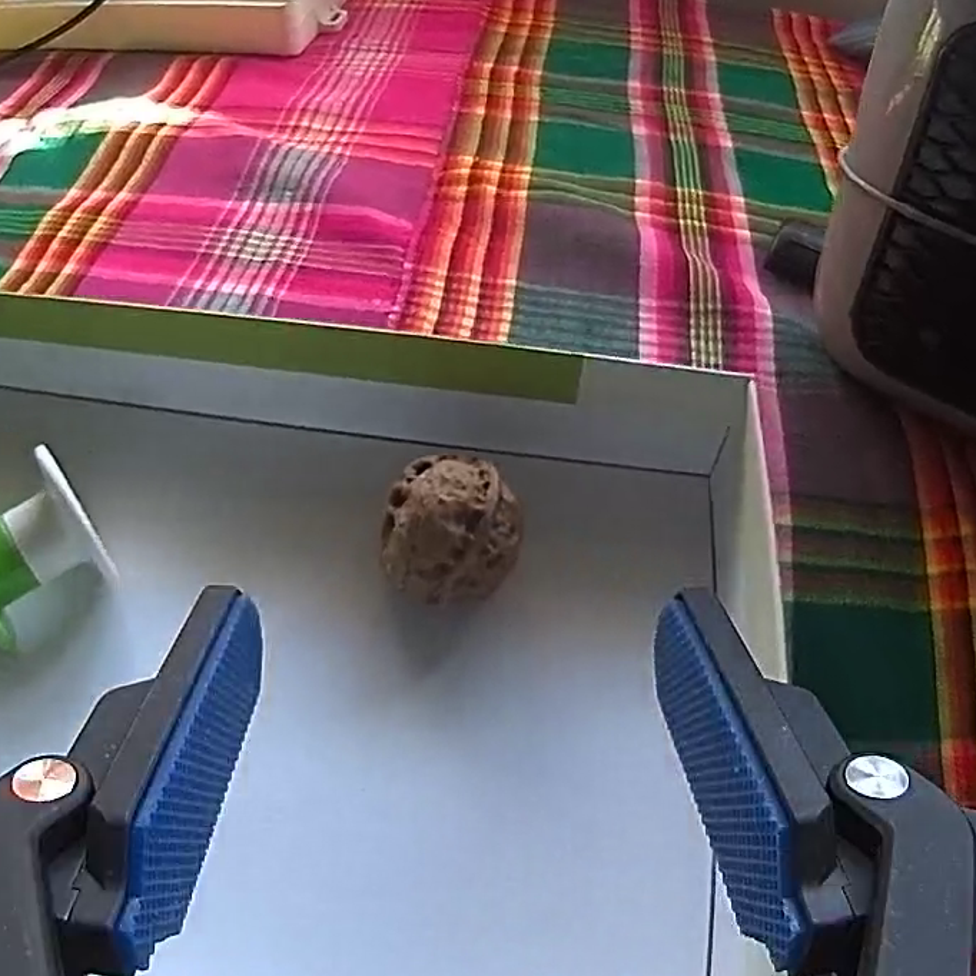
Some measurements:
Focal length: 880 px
Question: Where, right or left, would the power strip be in a left-right mirrored copy of the picture?
Answer: right

Question: With x growing to the right, is centre_x minus the shallow white box at <229, 349>'s x less than zero?
Answer: no

Question: With y pointing up, when moving the mouse from the power strip to the brown pitted ball, is the vertical offset positive or negative?
Answer: negative

Question: Panning which way, left or right, would carry the power strip out of view before it ever reaches the centre?
Answer: right

Question: Suppose you list the objects from nearest to farthest relative to the camera. Is the brown pitted ball listed later than the power strip?
Answer: no

Question: A rangefinder aimed at the power strip accidentally measured the brown pitted ball instead. Is the resulting reading for the power strip too low or too high?
Answer: too low

